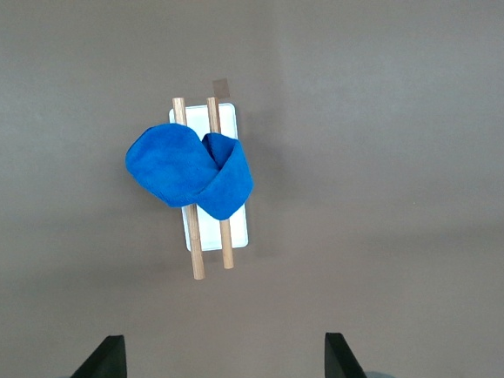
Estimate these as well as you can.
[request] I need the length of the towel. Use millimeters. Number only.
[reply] 160
